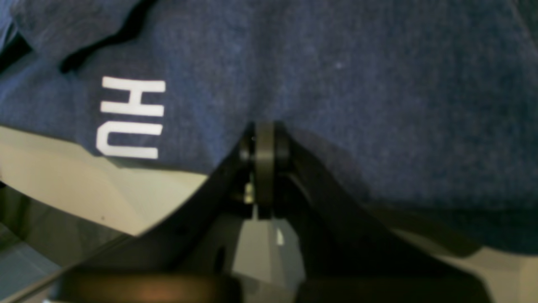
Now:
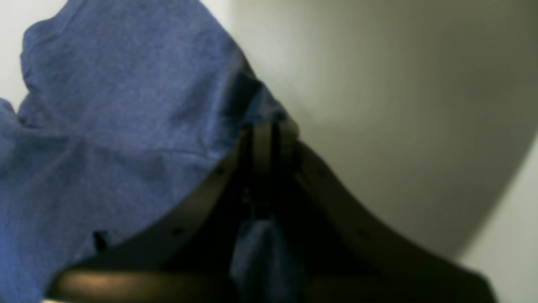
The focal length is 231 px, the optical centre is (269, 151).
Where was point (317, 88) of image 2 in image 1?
out of view
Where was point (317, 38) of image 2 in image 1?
out of view
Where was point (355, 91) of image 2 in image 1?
out of view
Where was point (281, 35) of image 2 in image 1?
out of view
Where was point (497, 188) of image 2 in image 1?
out of view
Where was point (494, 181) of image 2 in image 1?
out of view
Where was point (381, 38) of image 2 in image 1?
out of view
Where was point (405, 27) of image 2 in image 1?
out of view
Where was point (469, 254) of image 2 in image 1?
out of view
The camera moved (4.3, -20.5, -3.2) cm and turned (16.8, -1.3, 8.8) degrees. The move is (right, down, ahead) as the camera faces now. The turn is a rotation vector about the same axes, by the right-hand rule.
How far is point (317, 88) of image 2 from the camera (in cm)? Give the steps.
Match in image 1: out of view, so can't triangulate
Depth by eye ≈ 13.3 cm
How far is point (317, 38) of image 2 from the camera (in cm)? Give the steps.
Match in image 1: out of view, so can't triangulate
Depth by eye ≈ 13.4 cm
